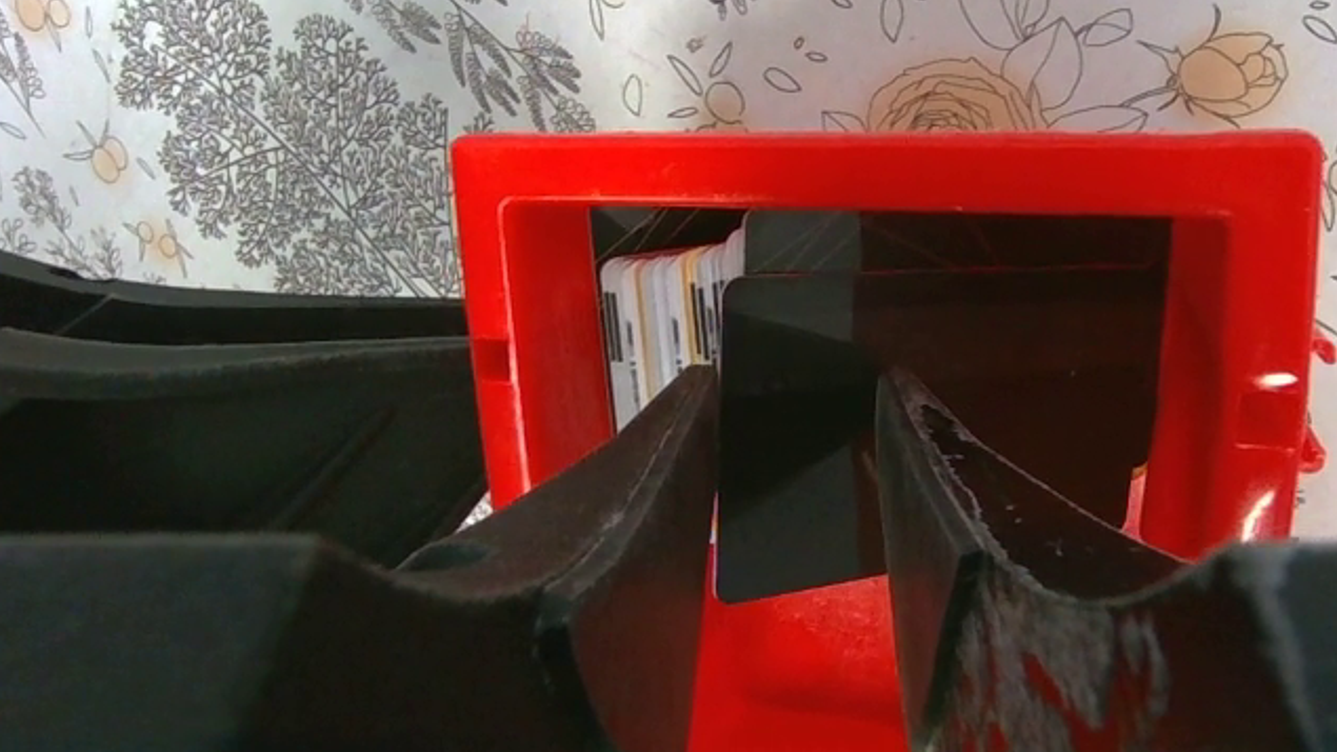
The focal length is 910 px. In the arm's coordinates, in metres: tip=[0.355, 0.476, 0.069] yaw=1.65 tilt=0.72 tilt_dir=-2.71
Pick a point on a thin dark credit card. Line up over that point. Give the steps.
Thin dark credit card: pixel (1026, 344)
Going straight down, the gripper lands at: (797, 383)
Error right in the image: about 0.035 m
Error up in the image: about 0.005 m
Image right, in the arm's axes = (cos(yaw), sin(yaw)) = (cos(1.65), sin(1.65)) = (-0.079, 0.997)
Image up, in the arm's axes = (-sin(yaw), cos(yaw)) = (-0.997, -0.079)
Move = error right * image right + error up * image up = 0.035 * (-0.079, 0.997) + 0.005 * (-0.997, -0.079) = (-0.008, 0.035) m
Target = tip + move = (0.355, 0.476) + (-0.008, 0.035) = (0.347, 0.511) m
Length of the move = sqrt((-0.008)^2 + 0.035^2) = 0.036 m
Lined up to begin with (within 0.02 m)? 0.036 >= 0.02, so no
